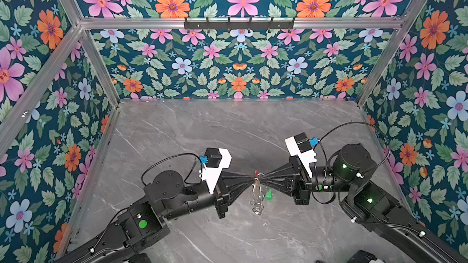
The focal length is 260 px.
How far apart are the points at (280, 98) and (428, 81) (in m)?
0.568
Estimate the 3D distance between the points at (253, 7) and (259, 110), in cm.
45.5
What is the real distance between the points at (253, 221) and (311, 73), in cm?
69.3
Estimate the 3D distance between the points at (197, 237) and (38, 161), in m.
0.548
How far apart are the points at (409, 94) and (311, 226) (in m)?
0.607
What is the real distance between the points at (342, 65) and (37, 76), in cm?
113.2
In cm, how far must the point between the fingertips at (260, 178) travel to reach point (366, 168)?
21.7
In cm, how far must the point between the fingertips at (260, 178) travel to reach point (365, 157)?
21.9
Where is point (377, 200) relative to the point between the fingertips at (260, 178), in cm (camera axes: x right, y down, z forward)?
23.0, 3.0, -6.4
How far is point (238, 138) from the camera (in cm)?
110.6
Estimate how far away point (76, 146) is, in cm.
97.3
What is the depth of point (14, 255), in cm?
69.6
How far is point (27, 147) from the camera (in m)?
0.743
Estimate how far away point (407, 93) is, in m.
0.963
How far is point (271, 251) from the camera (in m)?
0.819
